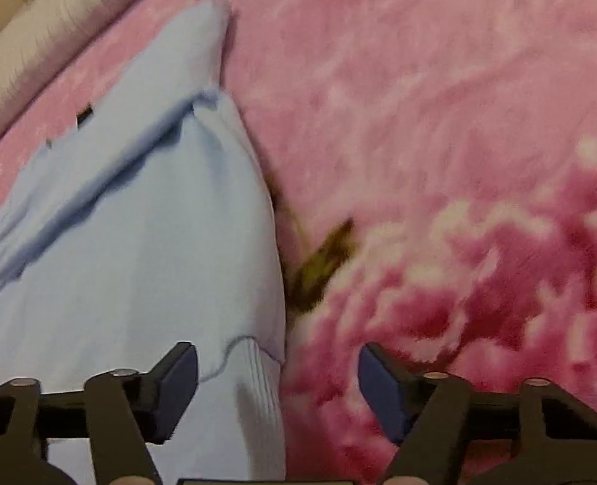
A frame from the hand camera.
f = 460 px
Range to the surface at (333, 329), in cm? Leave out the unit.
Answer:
18.6
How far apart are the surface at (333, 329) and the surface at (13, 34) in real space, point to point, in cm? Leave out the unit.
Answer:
118.7
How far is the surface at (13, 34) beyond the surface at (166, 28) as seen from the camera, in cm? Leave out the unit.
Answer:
46.4
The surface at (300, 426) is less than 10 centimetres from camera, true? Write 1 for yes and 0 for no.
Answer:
0
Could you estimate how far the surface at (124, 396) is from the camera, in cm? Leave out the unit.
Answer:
8.3
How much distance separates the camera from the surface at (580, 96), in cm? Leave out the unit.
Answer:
17.1
